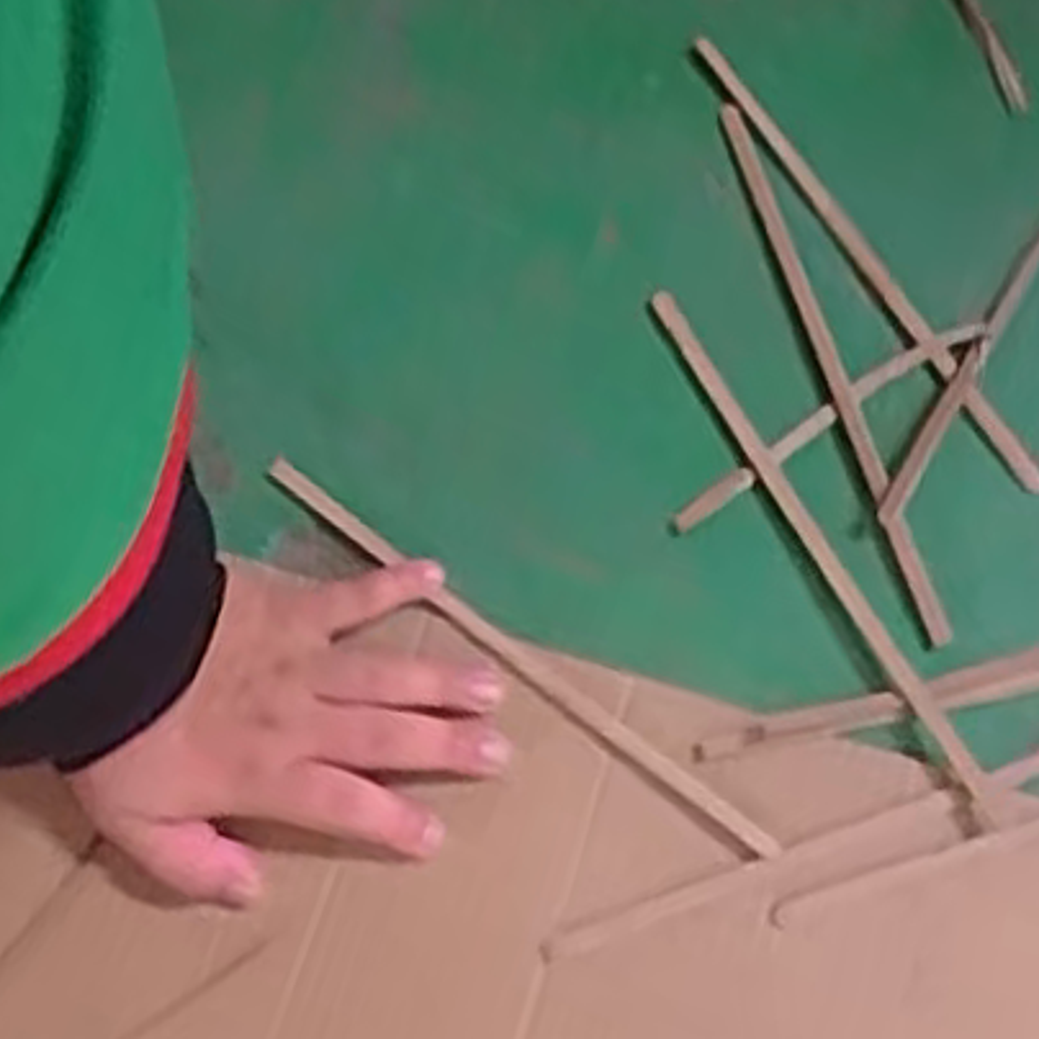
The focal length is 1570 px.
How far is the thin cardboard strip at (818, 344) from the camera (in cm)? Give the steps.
Edge pixels: (725, 107), (941, 647)
Actual span ≈ 22.6 cm
Span in pixels = sqrt((941 - 725)^2 + (647 - 107)^2) = 582 px
Distance = focal length * actual span / span in pixels = 1570 * 22.6 / 582 = 61.0 cm
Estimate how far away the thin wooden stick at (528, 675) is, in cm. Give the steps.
Edge pixels: (269, 467), (775, 857)
Actual span ≈ 23.5 cm
Span in pixels = sqrt((775 - 269)^2 + (857 - 467)^2) = 639 px
Distance = focal length * actual span / span in pixels = 1570 * 23.5 / 639 = 57.7 cm
